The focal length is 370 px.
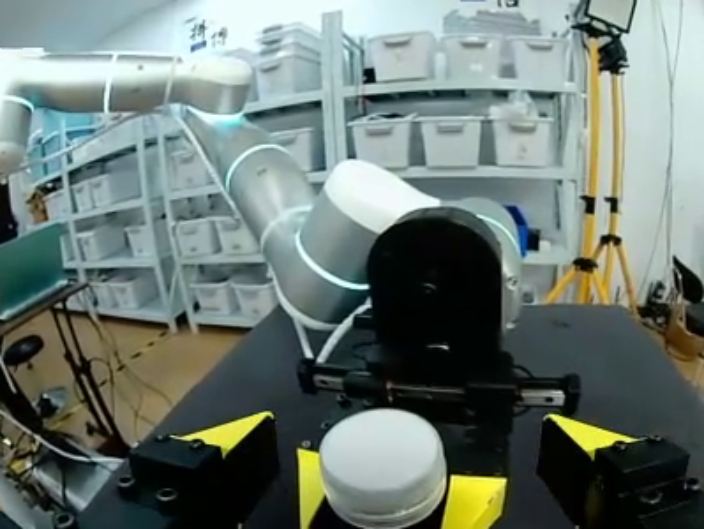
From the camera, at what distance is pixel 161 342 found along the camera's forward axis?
2246 mm

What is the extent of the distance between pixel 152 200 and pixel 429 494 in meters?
2.543

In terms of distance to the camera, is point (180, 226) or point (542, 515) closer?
point (542, 515)

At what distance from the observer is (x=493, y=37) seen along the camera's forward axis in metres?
1.399

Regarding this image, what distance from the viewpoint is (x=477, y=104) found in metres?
1.820

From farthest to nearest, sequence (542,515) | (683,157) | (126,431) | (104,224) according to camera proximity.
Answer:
(104,224) → (683,157) → (126,431) → (542,515)

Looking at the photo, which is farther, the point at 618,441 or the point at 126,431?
the point at 126,431

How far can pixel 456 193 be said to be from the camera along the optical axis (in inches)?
81.29

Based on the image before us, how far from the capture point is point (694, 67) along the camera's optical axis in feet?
4.467

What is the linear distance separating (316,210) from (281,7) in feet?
8.044

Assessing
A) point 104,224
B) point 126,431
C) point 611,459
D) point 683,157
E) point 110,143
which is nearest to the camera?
point 611,459

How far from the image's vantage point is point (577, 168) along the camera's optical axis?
1453 mm

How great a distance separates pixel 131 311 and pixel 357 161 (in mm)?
2774

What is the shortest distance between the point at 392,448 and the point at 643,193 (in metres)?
2.449

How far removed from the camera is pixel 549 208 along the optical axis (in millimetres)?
1936

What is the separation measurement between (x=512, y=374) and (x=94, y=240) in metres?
3.123

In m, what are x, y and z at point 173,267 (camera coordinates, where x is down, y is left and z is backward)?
(0.000, 1.252, -2.393)

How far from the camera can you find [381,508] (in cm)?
8.8

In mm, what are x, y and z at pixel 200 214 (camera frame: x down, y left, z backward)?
(-362, 1081, -2470)

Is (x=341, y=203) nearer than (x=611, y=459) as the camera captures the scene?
No

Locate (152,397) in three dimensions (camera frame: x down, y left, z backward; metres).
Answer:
(0.655, 1.066, -1.651)

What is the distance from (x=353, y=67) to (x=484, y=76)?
73.1cm

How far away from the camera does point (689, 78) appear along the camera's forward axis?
4.603 ft
